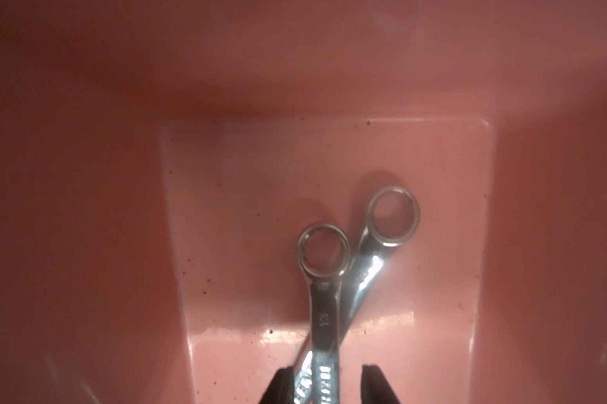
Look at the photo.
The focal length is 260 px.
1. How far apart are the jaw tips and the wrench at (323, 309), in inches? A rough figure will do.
Close to 1 inch.
